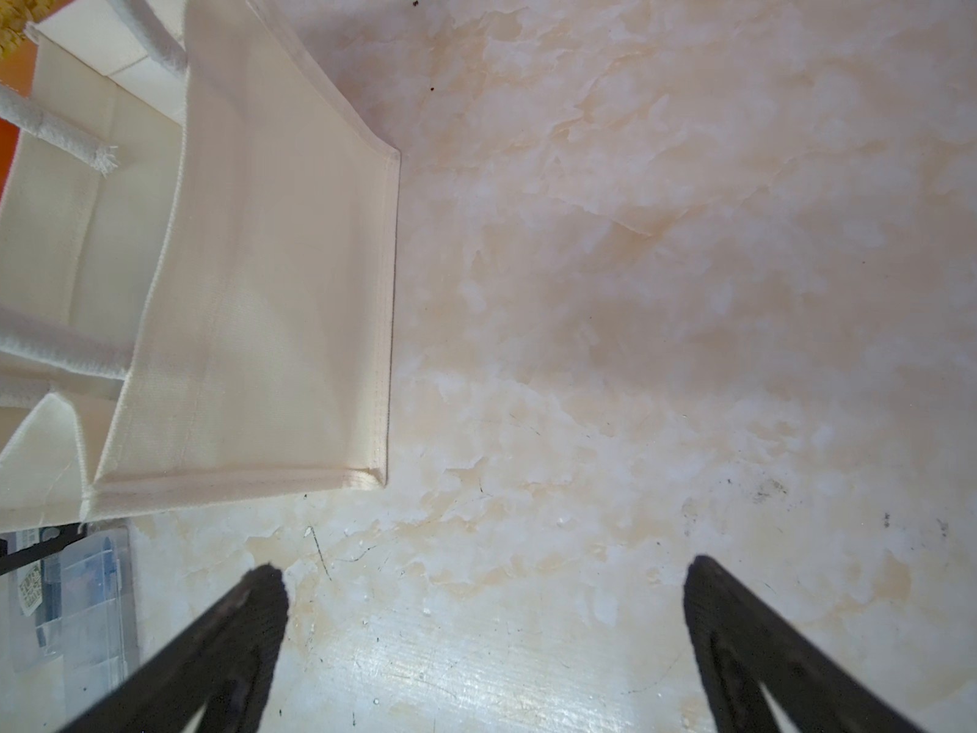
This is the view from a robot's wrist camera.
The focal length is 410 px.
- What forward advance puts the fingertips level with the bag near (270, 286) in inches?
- 5.1 inches more.
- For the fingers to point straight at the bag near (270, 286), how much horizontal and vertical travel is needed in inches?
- Move 4.2 inches left and 1.0 inches up to align with the bag near (270, 286).
